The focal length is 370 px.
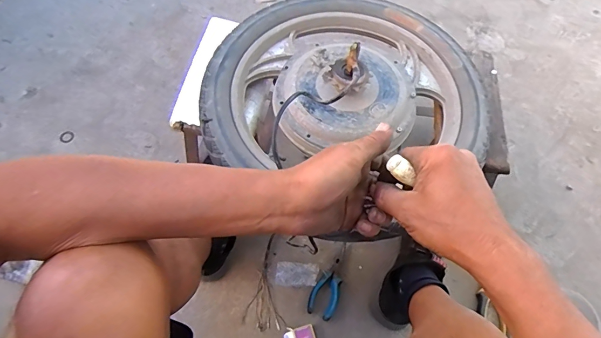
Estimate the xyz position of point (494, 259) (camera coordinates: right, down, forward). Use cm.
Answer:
(13.9, 6.5, 26.2)

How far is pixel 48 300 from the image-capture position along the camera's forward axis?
233 millimetres

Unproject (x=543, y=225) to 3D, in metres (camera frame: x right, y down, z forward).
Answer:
(0.539, 0.126, 0.815)

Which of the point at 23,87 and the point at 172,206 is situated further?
the point at 23,87

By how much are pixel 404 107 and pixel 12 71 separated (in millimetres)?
977

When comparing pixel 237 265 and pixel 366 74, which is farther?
pixel 237 265

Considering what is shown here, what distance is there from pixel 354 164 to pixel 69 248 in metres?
0.23

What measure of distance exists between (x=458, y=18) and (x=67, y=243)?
1.14 m

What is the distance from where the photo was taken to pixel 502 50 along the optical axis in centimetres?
102.8

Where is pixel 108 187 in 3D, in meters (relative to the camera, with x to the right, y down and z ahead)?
(-0.142, 0.014, 0.271)

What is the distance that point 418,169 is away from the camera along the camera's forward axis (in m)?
0.31

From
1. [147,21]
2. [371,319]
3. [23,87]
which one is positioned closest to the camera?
[371,319]

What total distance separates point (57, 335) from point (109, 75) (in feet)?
2.83

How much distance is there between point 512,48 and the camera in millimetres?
1036

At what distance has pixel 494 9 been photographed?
1095 mm

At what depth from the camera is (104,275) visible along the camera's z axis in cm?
25.8

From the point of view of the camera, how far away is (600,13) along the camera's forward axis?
1.08m

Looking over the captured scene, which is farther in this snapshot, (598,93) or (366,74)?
(598,93)

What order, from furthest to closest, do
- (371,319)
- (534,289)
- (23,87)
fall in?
(23,87) > (371,319) > (534,289)

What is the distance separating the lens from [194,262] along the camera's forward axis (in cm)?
46.2

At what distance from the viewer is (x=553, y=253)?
30.89 inches

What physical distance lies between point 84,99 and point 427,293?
0.86 metres

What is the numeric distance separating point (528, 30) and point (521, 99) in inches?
10.26
